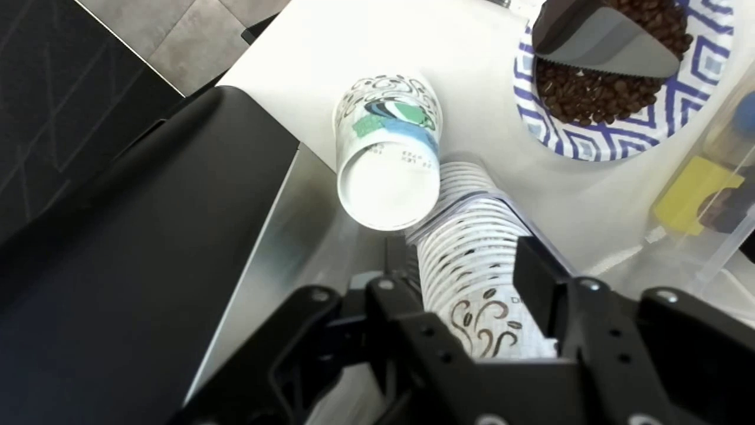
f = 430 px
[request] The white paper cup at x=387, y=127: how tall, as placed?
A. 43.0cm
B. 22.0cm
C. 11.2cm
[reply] C. 11.2cm
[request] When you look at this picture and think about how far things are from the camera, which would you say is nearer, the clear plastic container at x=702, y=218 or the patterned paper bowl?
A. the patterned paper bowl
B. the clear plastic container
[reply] A. the patterned paper bowl
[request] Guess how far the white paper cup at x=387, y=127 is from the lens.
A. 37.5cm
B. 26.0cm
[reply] B. 26.0cm
